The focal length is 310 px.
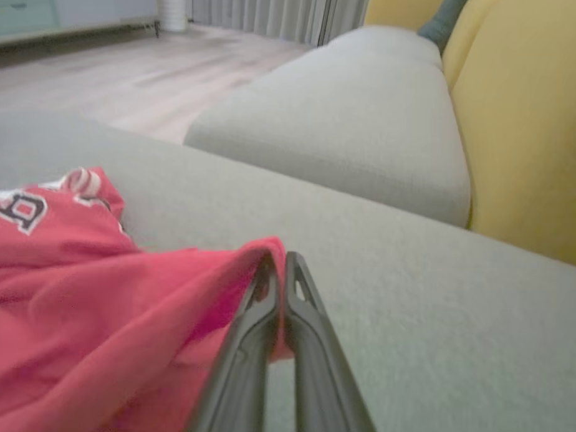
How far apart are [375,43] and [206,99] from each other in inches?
35.42

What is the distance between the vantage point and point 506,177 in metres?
0.488

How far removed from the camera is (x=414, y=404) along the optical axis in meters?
0.179

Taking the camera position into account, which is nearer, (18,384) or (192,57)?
(18,384)

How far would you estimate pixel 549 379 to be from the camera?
0.206 metres

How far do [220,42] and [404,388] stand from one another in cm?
334.9

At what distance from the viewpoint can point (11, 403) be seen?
0.121m

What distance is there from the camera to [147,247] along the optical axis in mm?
254

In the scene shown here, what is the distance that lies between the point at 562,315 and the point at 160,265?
32.9 cm

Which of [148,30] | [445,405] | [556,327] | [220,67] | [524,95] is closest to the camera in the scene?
[445,405]

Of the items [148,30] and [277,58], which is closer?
[277,58]

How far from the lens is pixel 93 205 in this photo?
0.188 meters

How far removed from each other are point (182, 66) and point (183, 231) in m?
2.260

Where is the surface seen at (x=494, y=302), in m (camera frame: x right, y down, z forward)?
(0.176, 0.074, 0.260)

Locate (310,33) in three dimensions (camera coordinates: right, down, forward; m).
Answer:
(0.239, -1.938, 3.389)

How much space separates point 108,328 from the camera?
13.8 centimetres

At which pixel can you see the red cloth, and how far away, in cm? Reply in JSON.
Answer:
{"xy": [84, 313], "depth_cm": 14.1}

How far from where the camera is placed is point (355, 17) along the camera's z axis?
3222mm
